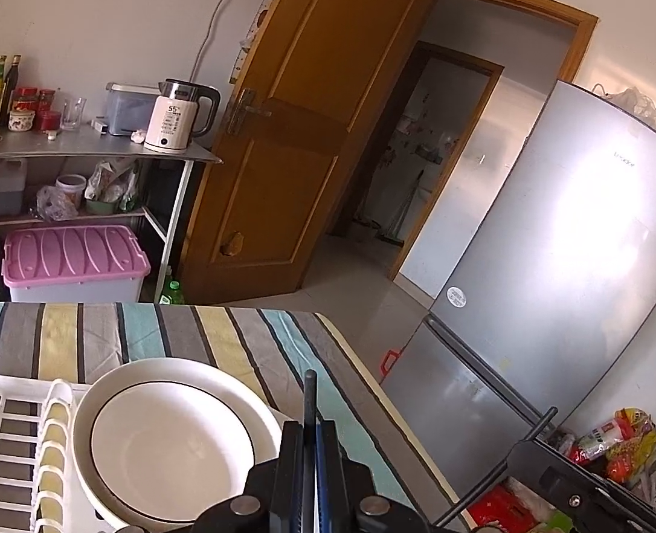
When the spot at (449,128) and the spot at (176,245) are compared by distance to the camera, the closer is the spot at (176,245).
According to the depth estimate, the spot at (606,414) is 104 cm from the camera.
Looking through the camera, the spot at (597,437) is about 97 cm away.
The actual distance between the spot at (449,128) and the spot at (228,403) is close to 370 cm.
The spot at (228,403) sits 27 cm from the camera.
